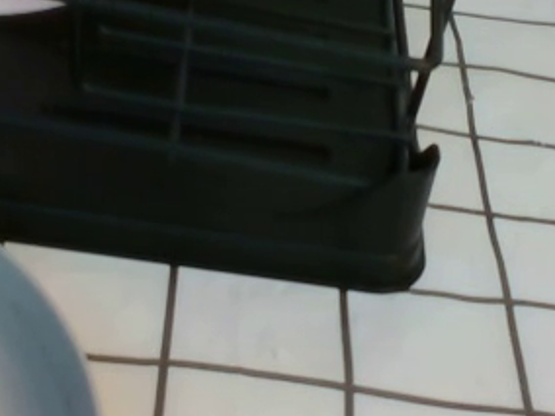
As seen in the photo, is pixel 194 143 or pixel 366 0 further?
pixel 366 0

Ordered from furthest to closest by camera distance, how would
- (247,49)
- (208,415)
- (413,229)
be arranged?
1. (247,49)
2. (413,229)
3. (208,415)

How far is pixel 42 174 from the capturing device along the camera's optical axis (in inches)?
12.56

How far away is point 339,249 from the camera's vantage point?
329 millimetres

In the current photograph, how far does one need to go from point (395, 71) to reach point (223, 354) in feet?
0.375

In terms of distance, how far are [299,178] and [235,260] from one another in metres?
0.030

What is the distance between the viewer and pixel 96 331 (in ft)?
1.007

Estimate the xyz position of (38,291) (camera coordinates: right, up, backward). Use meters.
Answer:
(-0.059, -0.021, -0.289)

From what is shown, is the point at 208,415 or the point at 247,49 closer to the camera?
the point at 208,415

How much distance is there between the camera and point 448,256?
352 mm

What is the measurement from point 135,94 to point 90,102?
0.043 ft

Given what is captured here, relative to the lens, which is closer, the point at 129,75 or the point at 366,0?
the point at 129,75

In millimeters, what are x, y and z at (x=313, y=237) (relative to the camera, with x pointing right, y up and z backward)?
(10, -8, -328)

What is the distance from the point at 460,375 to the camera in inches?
12.58

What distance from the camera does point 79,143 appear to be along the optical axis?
31.8cm

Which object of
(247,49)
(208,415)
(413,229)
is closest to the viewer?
(208,415)

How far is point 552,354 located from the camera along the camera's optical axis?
0.331 metres

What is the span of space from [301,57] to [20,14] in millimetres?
89

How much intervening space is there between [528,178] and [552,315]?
0.060 m

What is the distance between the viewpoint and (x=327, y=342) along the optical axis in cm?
31.8

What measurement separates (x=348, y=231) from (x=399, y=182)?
0.064 ft

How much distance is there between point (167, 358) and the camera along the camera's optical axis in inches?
11.99

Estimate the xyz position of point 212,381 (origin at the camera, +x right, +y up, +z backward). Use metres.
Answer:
(-0.017, -0.044, -0.302)
